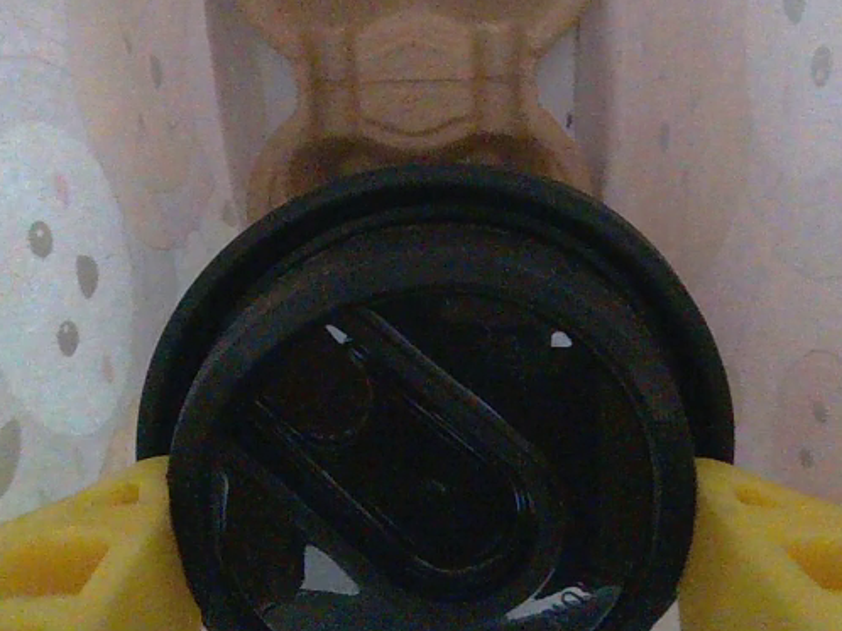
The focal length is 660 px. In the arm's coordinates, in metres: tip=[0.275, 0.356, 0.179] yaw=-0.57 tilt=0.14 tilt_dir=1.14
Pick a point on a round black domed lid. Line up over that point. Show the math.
Round black domed lid: at (437, 462)
Spot straight below the gripper: (445, 500)
Gap right in the image ≈ -0.002 m
Gap up in the image ≈ 0.008 m
Image right, in the arm's axes = (cos(yaw), sin(yaw)) = (cos(-0.57), sin(-0.57)) = (0.842, -0.540)
Image up, in the arm's axes = (-sin(yaw), cos(yaw)) = (0.540, 0.842)
Move = gap right × image right + gap up × image up = -0.002 × (0.842, -0.540) + 0.008 × (0.540, 0.842) = (0.003, 0.008) m
New position = tip + move = (0.275, 0.356) + (0.003, 0.008) = (0.278, 0.364) m
Length of the move = √(0.003² + 0.008²) = 0.009 m
Already lined up (within 0.02 m)? 0.009 < 0.02, so yes
